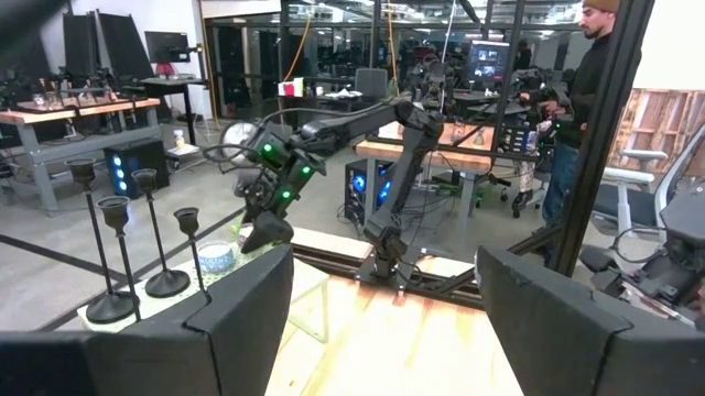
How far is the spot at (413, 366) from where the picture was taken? 0.692 m
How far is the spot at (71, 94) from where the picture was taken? 2.204 m
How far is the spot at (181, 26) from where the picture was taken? 3.793 m
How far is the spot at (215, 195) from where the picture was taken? 2.920 m
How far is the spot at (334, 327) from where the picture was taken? 0.780 m
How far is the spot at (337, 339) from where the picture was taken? 0.745 m
